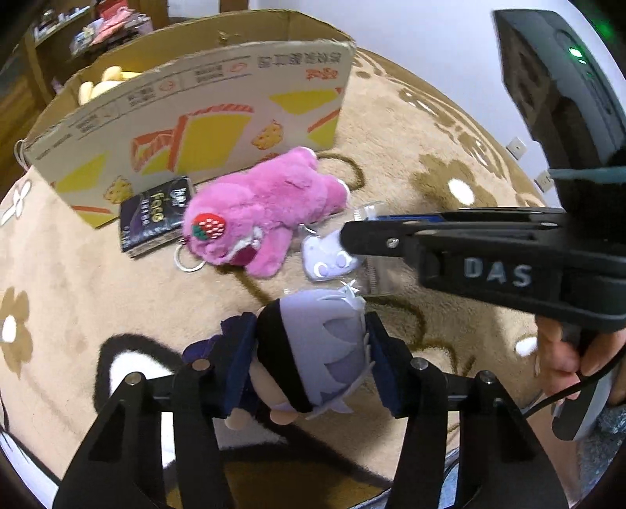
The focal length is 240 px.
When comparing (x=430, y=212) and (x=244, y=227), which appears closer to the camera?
(x=244, y=227)

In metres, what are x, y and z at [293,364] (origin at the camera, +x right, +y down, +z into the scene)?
(-0.006, 0.044, 0.090)

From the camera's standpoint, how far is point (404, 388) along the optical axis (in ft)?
0.206

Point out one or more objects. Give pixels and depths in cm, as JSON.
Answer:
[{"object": "small lilac plush charm", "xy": [329, 260], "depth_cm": 16.2}, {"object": "open cardboard box", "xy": [188, 102], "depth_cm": 11.4}, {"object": "dark small packet", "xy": [157, 215], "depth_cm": 14.9}, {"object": "pink plush bear", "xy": [266, 212], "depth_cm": 14.1}, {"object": "small plush doll", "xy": [313, 352], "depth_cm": 9.2}]

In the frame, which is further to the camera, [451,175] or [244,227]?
[451,175]

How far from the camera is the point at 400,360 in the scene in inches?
2.94

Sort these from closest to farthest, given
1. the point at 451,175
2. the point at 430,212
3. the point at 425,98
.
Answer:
the point at 430,212 < the point at 451,175 < the point at 425,98

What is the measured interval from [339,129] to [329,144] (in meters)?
0.036

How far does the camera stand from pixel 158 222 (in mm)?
147

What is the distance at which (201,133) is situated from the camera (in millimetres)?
142

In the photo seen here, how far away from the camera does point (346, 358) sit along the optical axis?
0.306 ft

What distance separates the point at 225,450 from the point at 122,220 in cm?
18.2

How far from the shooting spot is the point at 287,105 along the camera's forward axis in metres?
0.153

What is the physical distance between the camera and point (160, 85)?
9.2 cm

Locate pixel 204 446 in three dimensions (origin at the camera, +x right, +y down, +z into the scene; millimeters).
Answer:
(-25, 46, 40)

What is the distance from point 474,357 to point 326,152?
236 mm

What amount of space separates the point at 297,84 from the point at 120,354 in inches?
9.00

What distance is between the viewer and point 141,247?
0.146 m
